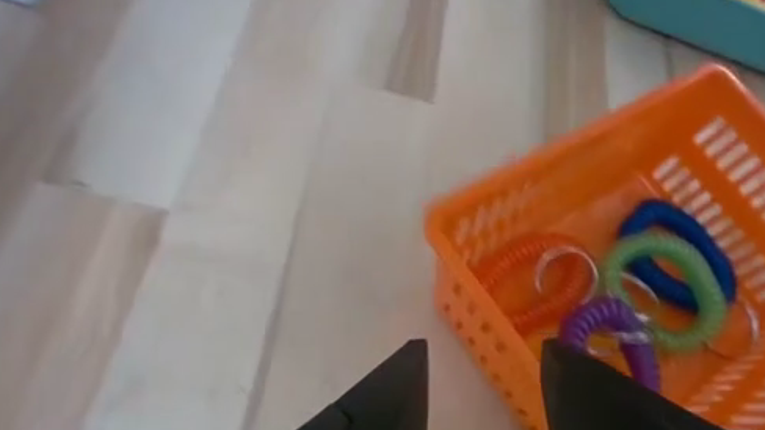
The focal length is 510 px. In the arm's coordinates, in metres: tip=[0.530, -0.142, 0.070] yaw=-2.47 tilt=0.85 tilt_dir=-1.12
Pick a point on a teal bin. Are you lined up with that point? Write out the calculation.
Teal bin: at (682, 8)
Where the gripper would land if lowered vertically: (421, 422)
Offset right in the image ≈ 0.133 m
Offset up in the image ≈ 0.217 m
Image right, in the arm's axes = (cos(yaw), sin(yaw)) = (cos(-2.47), sin(-2.47)) = (-0.783, -0.622)
Image up, in the arm's axes = (-sin(yaw), cos(yaw)) = (0.622, -0.783)
Move = offset right · image right + offset up · image up = 0.133 · (-0.783, -0.622) + 0.217 · (0.622, -0.783) = (0.031, -0.253) m
Goal = tip + move = (0.530, -0.142) + (0.031, -0.253) = (0.561, -0.395) m
Length of the move = √(0.031² + (-0.253)²) = 0.255 m
Lined up (within 0.02 m)? 0.255 ≥ 0.02, so no
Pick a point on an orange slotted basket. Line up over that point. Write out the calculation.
Orange slotted basket: at (693, 148)
Where the gripper would land if lowered vertically: (421, 422)
Offset right in the image ≈ 0.111 m
Offset up in the image ≈ 0.115 m
Image right, in the arm's axes = (cos(yaw), sin(yaw)) = (cos(-2.47), sin(-2.47)) = (-0.783, -0.622)
Image up, in the arm's axes = (-sin(yaw), cos(yaw)) = (0.622, -0.783)
Move = offset right · image right + offset up · image up = 0.111 · (-0.783, -0.622) + 0.115 · (0.622, -0.783) = (-0.015, -0.159) m
Goal = tip + move = (0.530, -0.142) + (-0.015, -0.159) = (0.515, -0.301) m
Length of the move = √((-0.015)² + (-0.159)²) = 0.160 m
Lined up to begin with (within 0.02 m)? 0.160 ≥ 0.02, so no
